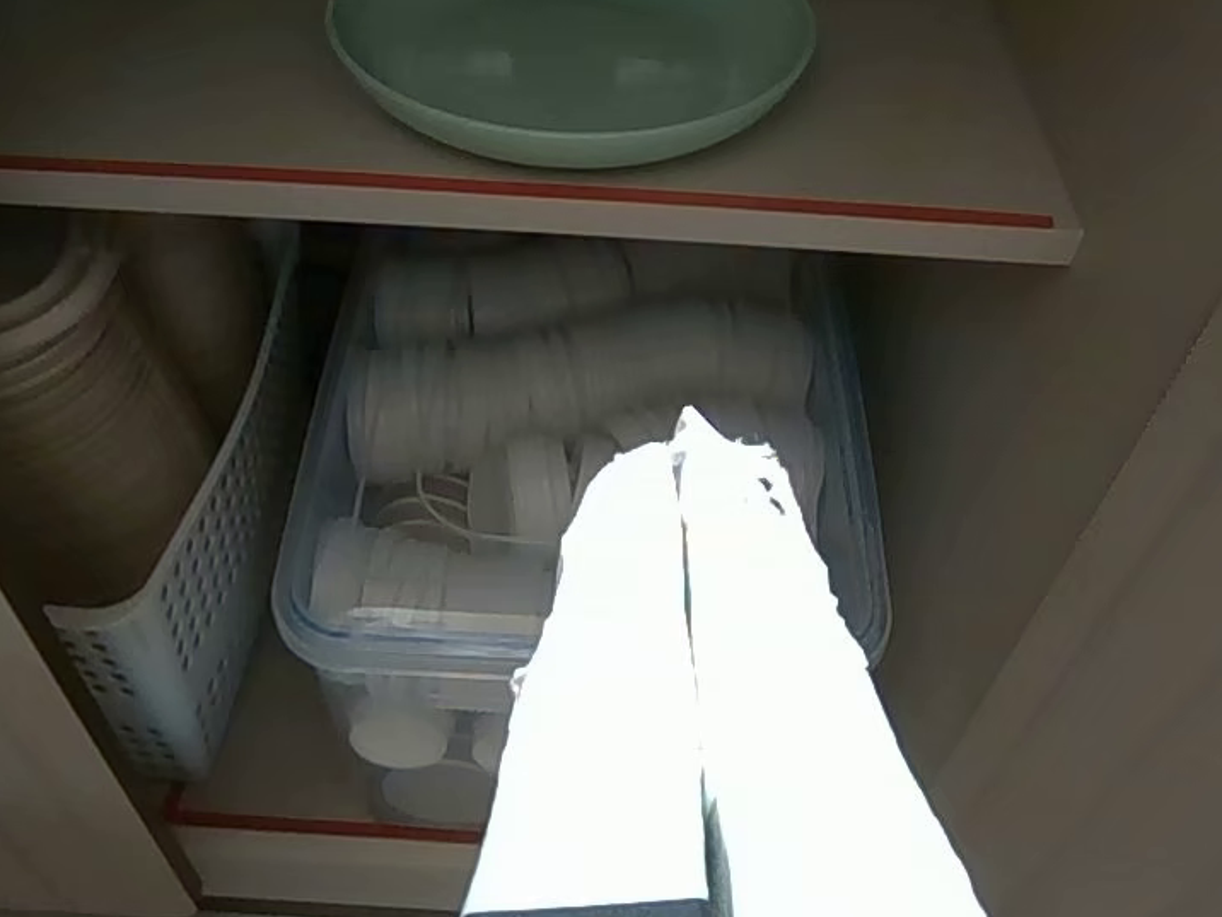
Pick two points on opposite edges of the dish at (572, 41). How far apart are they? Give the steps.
True span ≈ 19.7 cm
Edge pixels: (330, 41), (816, 41)
Span in pixels = 816 - 330 = 486 px
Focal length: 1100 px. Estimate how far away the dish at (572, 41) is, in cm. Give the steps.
Distance = focal length · true span / span in pixels = 1100 · 19.7 / 486 = 44.6 cm
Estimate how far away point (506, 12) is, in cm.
48.5
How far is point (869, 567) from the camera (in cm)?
54.1
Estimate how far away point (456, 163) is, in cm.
40.8
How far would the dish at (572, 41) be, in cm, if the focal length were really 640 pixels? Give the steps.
Distance = focal length · true span / span in pixels = 640 · 19.7 / 486 = 25.9 cm
